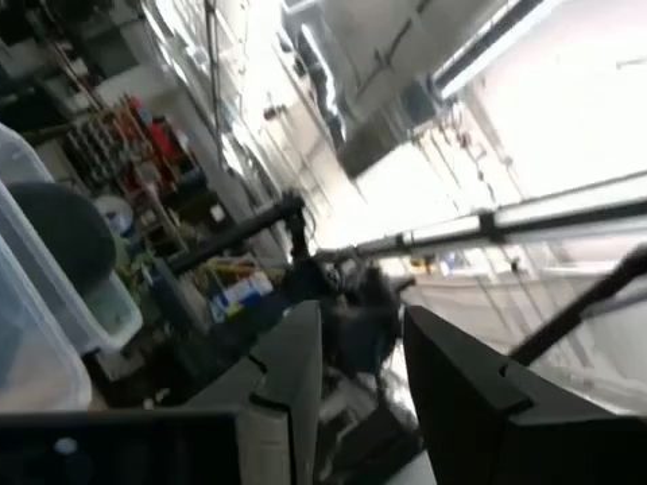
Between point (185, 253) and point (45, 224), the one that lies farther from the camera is point (185, 253).
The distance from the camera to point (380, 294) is forty-seven centimetres.
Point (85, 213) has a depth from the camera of forty-five centimetres.
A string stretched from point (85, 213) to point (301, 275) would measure thirty-eight centimetres.
